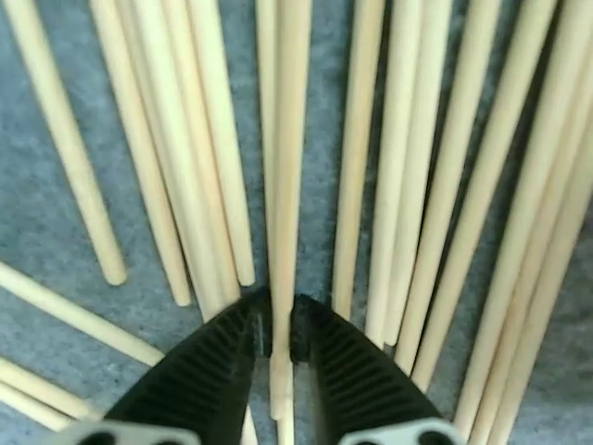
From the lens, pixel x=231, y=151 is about 9.6 cm away.
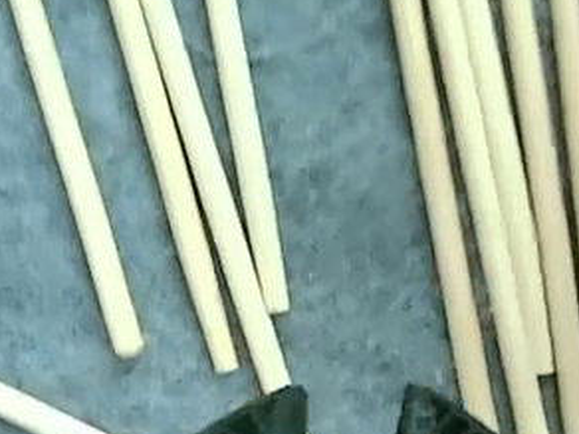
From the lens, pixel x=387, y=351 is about 17.1 cm away.
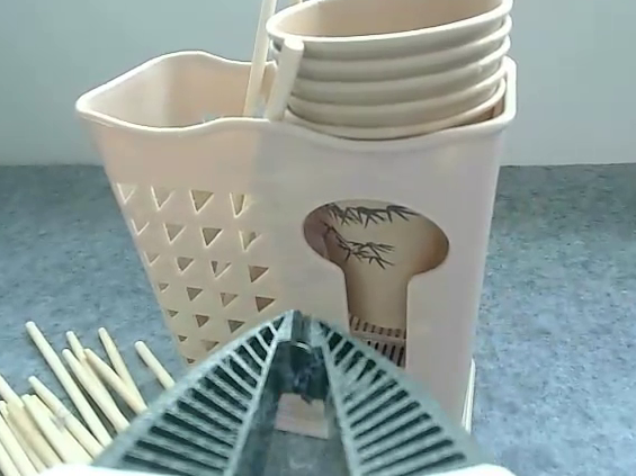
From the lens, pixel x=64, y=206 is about 45.9 cm away.
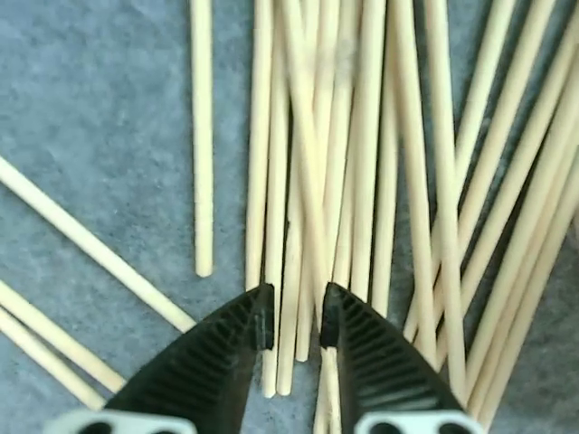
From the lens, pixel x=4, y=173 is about 12.5 cm away.
